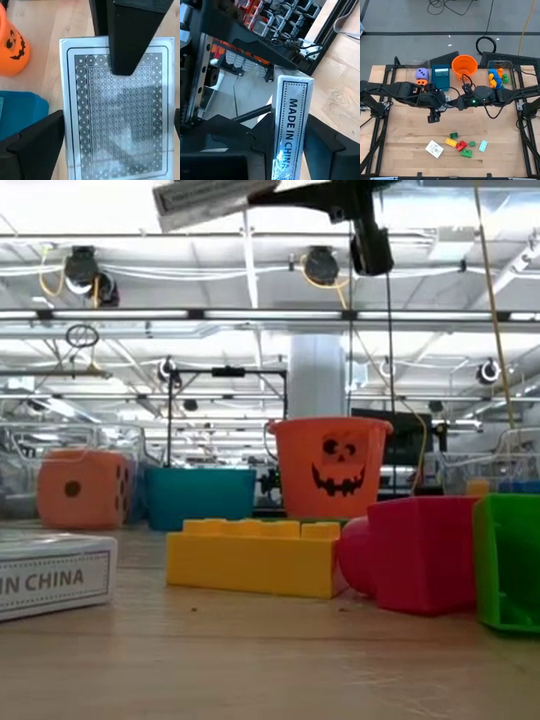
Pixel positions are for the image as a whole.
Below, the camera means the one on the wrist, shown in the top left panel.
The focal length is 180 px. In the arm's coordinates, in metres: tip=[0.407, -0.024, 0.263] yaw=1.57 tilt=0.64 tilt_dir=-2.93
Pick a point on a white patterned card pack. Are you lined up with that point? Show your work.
White patterned card pack: at (118, 115)
Going straight down, the gripper lands at: (119, 114)
Offset right in the picture ≈ 0.000 m
Offset up in the picture ≈ -0.001 m
Picture right, in the arm's axes = (cos(yaw), sin(yaw)) = (cos(1.57), sin(1.57)) = (0.001, 1.000)
Picture up, in the arm's axes = (-sin(yaw), cos(yaw)) = (-1.000, 0.001)
Move = offset right × picture right + offset up × picture up = 0.000 × (0.001, 1.000) + (-0.001) × (-1.000, 0.001) = (0.001, 0.000) m
Target = tip + move = (0.407, -0.024) + (0.001, 0.000) = (0.408, -0.024) m
Length of the move = √(0.001² + 0.000²) = 0.001 m
Lined up (within 0.02 m)? 0.001 < 0.02, so yes
